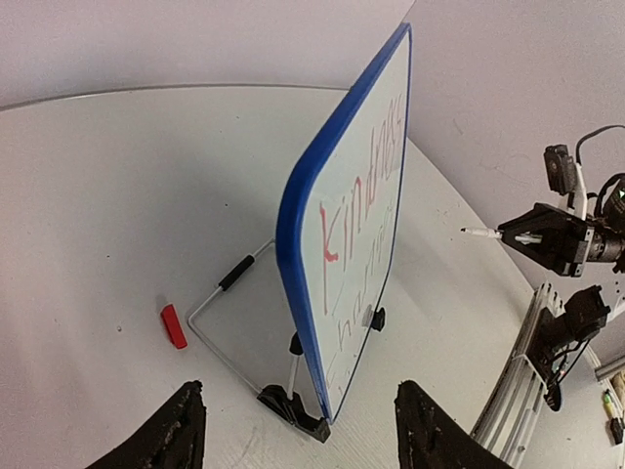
Input: If the gripper has to avoid the whiteboard seen at (319, 194), which way should it move vertically in the image, up or down?
Output: down
Input: Which way should the gripper move sideways to get away from the black grip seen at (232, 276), left or right?
Output: right
Input: When the black grip is the comparison point, does the whiteboard seen at (319, 194) sit farther from the camera or closer to it?
Output: closer
Input: Down or up in the picture: which way must the black grip go to end up at the whiteboard seen at (319, 194)?
Output: up
